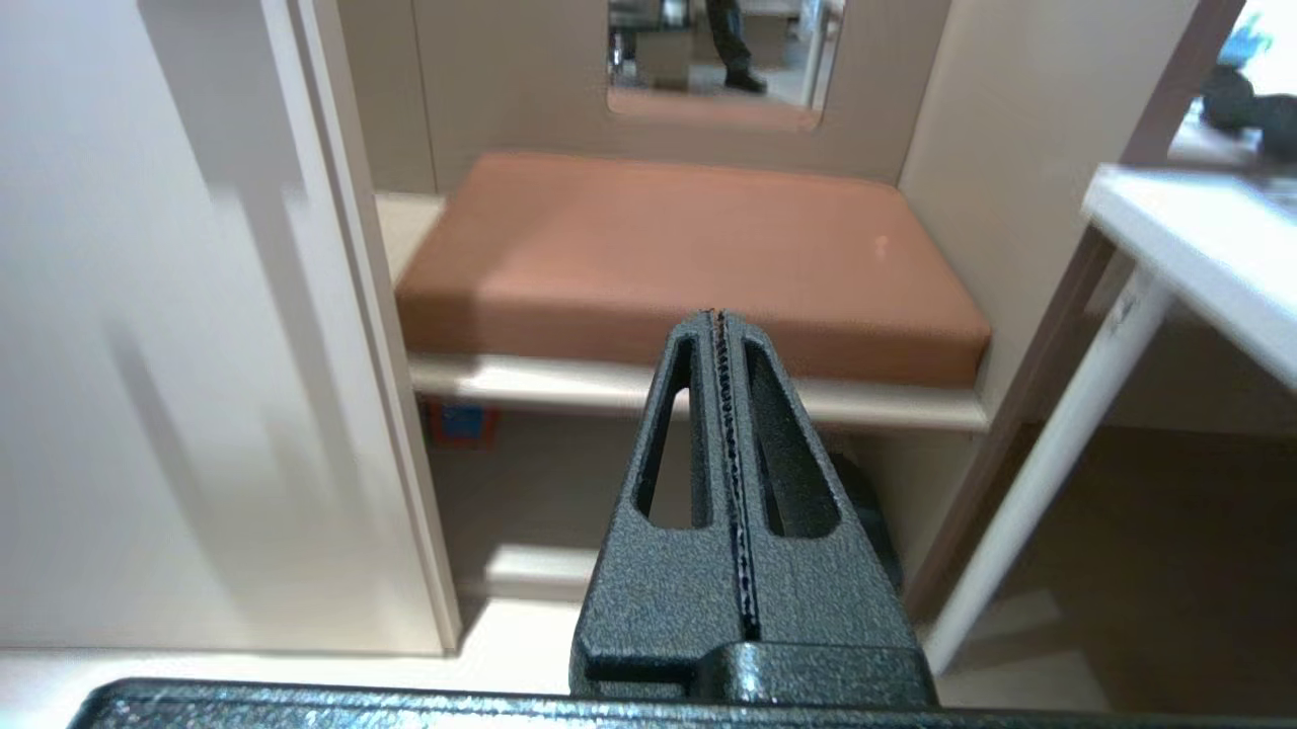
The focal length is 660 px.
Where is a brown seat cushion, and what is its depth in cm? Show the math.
Position in the image: (579, 249)
Edge pixels: (419, 249), (961, 285)
Size in the image = √((961 − 419)² + (285 − 249)²) = 543 px
Real size ≈ 68.1 cm
Distance from the camera = focal length × real size ÷ size in the image = 660 × 68.1 ÷ 543 = 82.8 cm
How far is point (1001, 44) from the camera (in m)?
0.787
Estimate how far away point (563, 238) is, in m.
0.841
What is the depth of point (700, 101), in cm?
104.3
